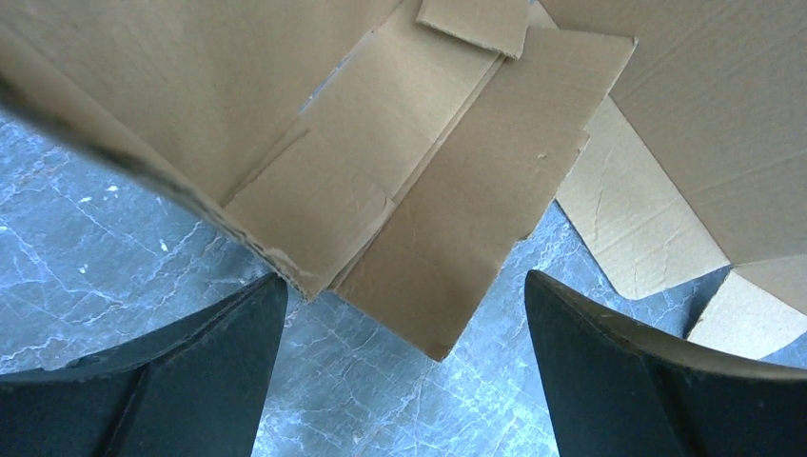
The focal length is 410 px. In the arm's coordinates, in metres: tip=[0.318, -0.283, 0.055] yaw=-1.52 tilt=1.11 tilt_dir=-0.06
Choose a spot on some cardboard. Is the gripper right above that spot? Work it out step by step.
Cardboard: pixel (710, 92)
Where the gripper would land: (398, 283)
Gap right in the picture ≈ 0.137 m
Gap up in the picture ≈ 0.085 m
Picture right, in the arm's axes = (cos(yaw), sin(yaw)) = (cos(-1.52), sin(-1.52)) = (0.051, -0.999)
Picture up, in the arm's axes = (-sin(yaw), cos(yaw)) = (0.999, 0.051)
Move = gap right * picture right + gap up * picture up = 0.137 * (0.051, -0.999) + 0.085 * (0.999, 0.051) = (0.092, -0.133) m
Target = tip + move = (0.318, -0.283) + (0.092, -0.133) = (0.410, -0.416) m
Distance to move = sqrt(0.092^2 + (-0.133)^2) = 0.162 m
Lined up (within 0.02 m)? 0.162 >= 0.02, so no
